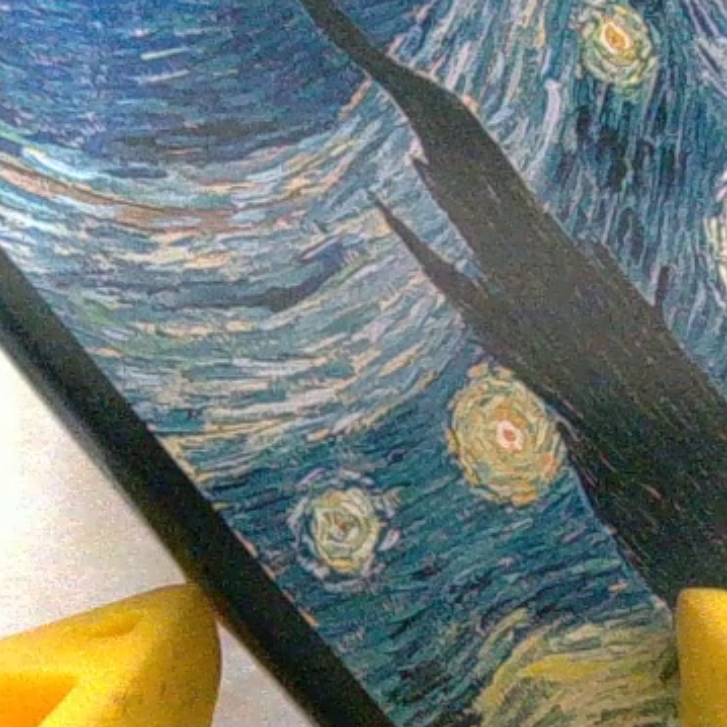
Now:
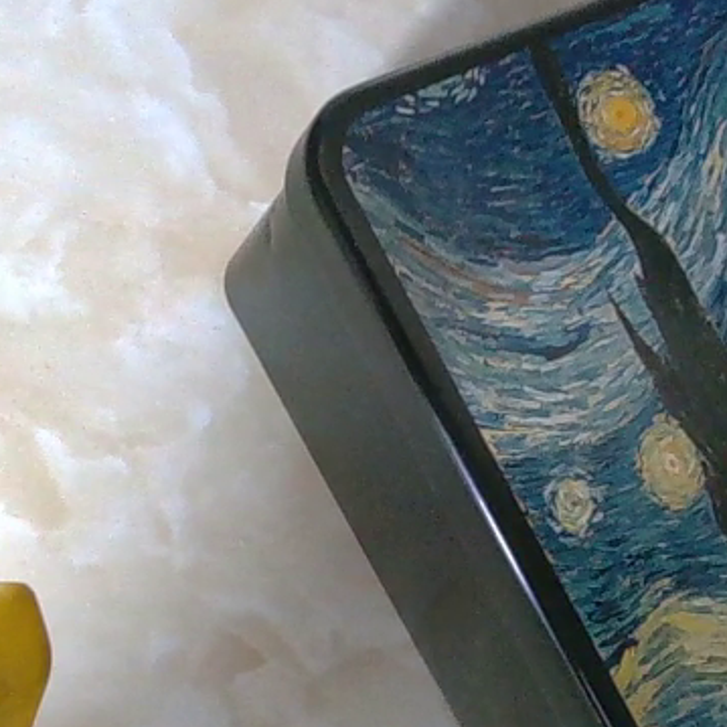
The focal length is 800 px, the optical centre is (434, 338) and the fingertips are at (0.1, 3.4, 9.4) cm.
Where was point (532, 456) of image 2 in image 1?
[261, 466]
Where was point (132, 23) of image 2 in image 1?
out of view
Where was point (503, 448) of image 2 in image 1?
[205, 462]
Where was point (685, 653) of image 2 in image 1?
[563, 715]
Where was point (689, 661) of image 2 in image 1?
[571, 726]
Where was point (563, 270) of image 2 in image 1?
[287, 168]
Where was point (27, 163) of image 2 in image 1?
out of view
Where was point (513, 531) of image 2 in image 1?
[240, 592]
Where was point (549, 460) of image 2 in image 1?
[293, 467]
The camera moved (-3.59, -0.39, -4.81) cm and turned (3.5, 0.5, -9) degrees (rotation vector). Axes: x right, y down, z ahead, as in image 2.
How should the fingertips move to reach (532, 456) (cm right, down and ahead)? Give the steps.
In image 1: (261, 466)
Lens distortion: small
With the camera's turn undone = (261, 466) rotated by (-3.5, -0.5, 9) degrees = (230, 487)
Disparity in x = 230 - 532 = -302 px
Pixels from centre = 230 - 434 = -204 px
Depth = (focal length × move right - pixels from centre × move ahead) / disparity = (800 × (-3.59) - (-204) × (-4.81)) / (-302) = (-2872 - 981.24) / (-302) = -3853.24 / (-302) = 12.8 cm
Right of the camera = (x - centre x) × depth / focal length = (532 - 434) × 12.8 / 800 = 1.6 cm
Down from the camera = (y - centre y) × depth / focal length = (456 - 338) × 12.8 / 800 = 1.9 cm
From the fingertips = (right, down, depth) - fingertips = (1.6, 1.9, 12.8) - (0.1, 3.4, 9.4) = (1.5, -1.5, 3.4) cm
If I closed now, would that point be between the fingertips? no
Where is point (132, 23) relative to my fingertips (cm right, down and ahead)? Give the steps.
In image 1: out of view, so can't triangulate
Depth by eye ≈ 19.7 cm
Right of the camera ≈ -7.5 cm
Down from the camera ≈ -7.9 cm
From the fingertips = (right, down, depth) - fingertips = (-7.5, -7.9, 19.7) - (0.1, 3.4, 9.4) = (-7.6, -11.3, 10.3) cm
If I closed now, would that point be between the fingertips? no
